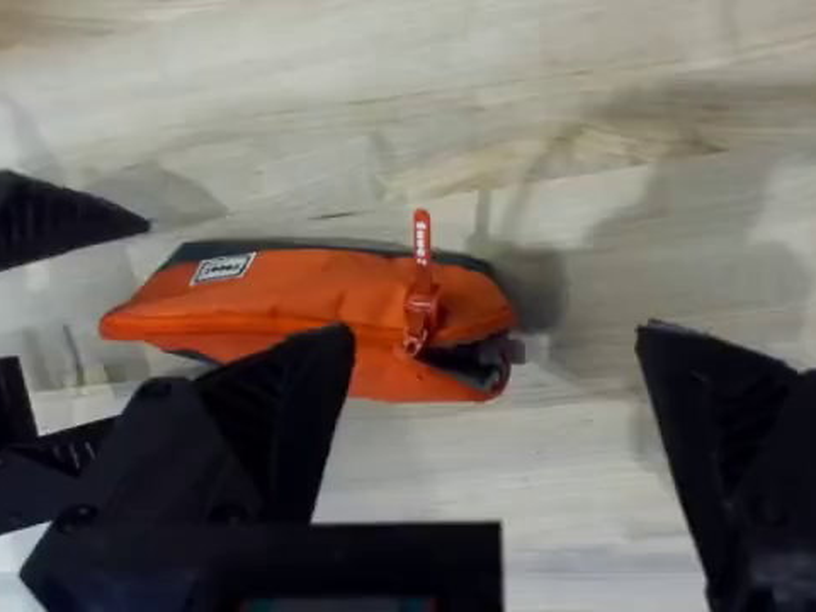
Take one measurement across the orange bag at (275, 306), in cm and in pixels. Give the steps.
Physical span: about 20.5 cm
Edge pixels: (119, 306), (510, 306)
Span in the image = 510 - 119 = 391 px
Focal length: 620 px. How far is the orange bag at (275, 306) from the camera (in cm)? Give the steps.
Depth = focal length * physical span / span in the image = 620 * 20.5 / 391 = 32.5 cm
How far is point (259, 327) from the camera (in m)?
0.32
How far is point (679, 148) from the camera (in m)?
0.35
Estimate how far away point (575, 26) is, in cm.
35.1
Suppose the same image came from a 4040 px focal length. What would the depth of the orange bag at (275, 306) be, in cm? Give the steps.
Depth = focal length * physical span / span in the image = 4040 * 20.5 / 391 = 211.8 cm
